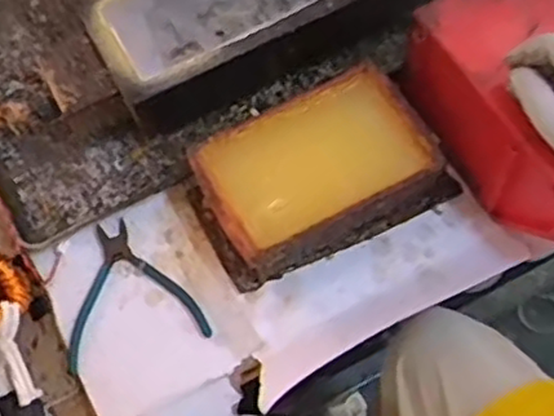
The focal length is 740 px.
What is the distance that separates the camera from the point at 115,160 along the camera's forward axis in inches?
29.21

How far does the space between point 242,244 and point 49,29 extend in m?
0.378

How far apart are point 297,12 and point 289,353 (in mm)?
323

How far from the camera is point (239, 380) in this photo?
0.652 meters

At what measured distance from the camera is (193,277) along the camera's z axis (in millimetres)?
684

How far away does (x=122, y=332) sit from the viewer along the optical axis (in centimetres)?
66.9

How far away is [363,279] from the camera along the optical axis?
26.35 inches

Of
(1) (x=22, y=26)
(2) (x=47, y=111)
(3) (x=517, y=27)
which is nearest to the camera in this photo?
(3) (x=517, y=27)

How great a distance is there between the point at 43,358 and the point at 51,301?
5.3 centimetres

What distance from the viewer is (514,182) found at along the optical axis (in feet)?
2.050

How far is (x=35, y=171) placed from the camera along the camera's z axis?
0.740m

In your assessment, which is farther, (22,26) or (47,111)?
(22,26)

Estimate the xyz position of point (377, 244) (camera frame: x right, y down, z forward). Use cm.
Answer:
(9.4, 3.4, 68.7)

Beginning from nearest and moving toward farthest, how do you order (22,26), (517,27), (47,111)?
(517,27) → (47,111) → (22,26)

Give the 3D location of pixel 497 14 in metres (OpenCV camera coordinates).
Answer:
(0.198, -0.173, 0.659)

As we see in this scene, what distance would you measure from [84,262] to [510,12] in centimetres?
45.5

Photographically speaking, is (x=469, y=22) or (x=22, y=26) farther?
(x=22, y=26)

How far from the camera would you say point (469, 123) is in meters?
0.665

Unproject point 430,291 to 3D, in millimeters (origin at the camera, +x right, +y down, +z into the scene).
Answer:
(137, 75, 659)

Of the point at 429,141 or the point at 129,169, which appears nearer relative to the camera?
the point at 429,141

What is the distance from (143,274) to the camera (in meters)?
0.685

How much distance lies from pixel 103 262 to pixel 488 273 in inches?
14.01

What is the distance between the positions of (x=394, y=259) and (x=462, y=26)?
0.709 ft
